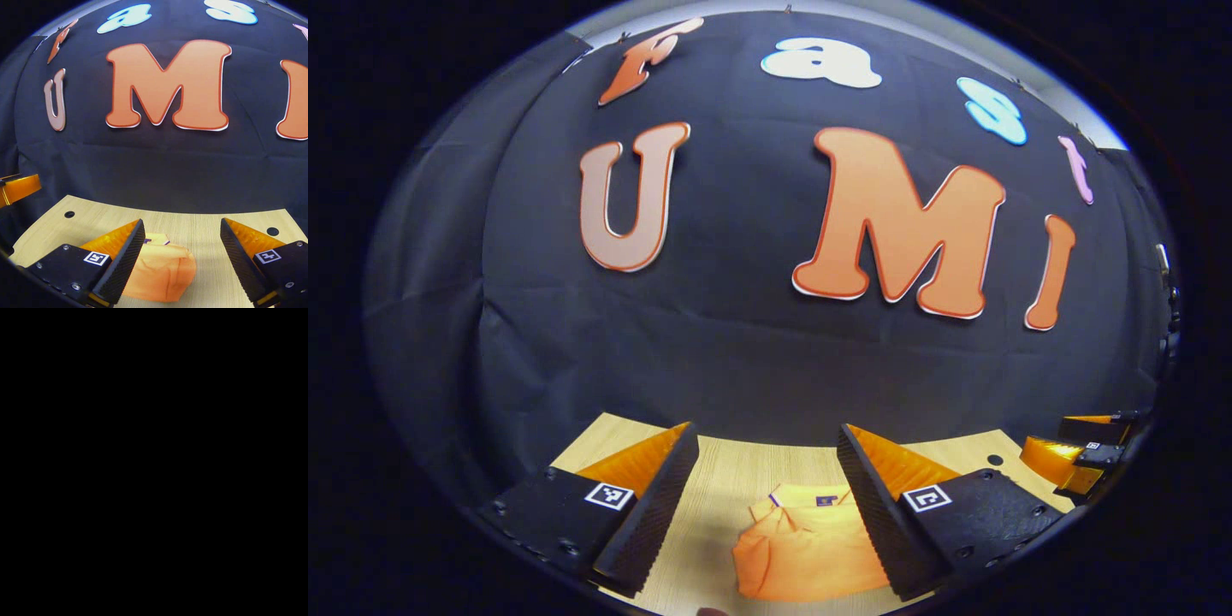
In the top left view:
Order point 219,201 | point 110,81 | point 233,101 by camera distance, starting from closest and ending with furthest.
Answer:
point 233,101, point 110,81, point 219,201

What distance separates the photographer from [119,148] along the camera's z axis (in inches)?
18.43

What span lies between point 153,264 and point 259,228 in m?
0.382

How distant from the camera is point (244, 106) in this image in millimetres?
316

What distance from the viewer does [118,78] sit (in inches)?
14.65

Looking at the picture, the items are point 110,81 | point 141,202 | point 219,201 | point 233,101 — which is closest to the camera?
point 233,101

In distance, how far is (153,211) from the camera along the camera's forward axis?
1.814 ft

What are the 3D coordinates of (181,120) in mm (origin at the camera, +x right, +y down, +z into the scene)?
(72, -103, 380)

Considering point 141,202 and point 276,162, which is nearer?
point 276,162

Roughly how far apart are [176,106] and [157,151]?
15.8cm

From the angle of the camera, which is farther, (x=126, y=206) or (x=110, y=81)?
(x=126, y=206)

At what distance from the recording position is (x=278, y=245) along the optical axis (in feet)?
0.189

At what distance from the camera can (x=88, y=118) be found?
45.3 centimetres

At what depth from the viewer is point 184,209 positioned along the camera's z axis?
0.511 meters

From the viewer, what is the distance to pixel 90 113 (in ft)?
1.452

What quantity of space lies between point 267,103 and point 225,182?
0.308 metres

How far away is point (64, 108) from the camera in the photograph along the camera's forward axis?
464mm

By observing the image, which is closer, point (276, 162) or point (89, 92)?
point (276, 162)

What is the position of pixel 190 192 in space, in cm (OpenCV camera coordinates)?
(12.1, 14.7, 47.1)

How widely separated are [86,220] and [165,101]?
21.94 inches

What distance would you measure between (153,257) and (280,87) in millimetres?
652

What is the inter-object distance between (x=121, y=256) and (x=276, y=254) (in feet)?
0.347

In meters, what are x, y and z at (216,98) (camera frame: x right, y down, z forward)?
(0.155, -0.168, 0.330)
